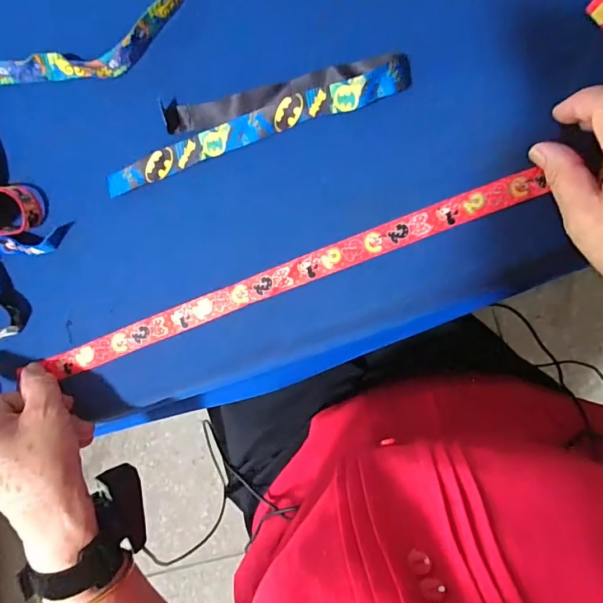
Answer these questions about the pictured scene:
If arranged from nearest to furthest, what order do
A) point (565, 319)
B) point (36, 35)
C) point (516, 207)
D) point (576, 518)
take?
point (576, 518), point (516, 207), point (36, 35), point (565, 319)

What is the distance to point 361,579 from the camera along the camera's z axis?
0.721 ft

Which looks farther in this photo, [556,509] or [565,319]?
[565,319]

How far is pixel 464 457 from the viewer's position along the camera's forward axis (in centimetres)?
26.1

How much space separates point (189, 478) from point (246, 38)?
107.5cm

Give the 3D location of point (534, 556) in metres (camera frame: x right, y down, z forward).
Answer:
(0.107, 0.117, 0.206)

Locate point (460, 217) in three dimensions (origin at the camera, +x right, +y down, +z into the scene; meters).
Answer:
(0.116, -0.062, 0.327)

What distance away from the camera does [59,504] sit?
302 mm

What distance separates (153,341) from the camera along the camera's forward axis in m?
0.363

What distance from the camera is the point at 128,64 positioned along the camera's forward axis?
0.340 metres

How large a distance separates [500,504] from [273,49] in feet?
1.215

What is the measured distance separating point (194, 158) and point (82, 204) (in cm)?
10.1

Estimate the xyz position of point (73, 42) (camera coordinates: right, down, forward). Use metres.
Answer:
(-0.184, -0.209, 0.362)

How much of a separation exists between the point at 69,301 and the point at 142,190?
112mm

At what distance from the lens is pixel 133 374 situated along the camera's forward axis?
374mm

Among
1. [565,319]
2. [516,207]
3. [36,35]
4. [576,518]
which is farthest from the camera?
[565,319]

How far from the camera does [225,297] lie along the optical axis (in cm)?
35.0

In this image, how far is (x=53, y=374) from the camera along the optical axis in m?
0.369

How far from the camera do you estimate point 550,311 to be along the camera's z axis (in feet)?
3.380

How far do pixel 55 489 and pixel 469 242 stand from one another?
1.114 ft

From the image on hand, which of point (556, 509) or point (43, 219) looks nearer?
point (556, 509)

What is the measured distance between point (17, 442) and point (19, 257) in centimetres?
15.0

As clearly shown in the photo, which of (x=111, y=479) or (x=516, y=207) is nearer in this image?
(x=516, y=207)
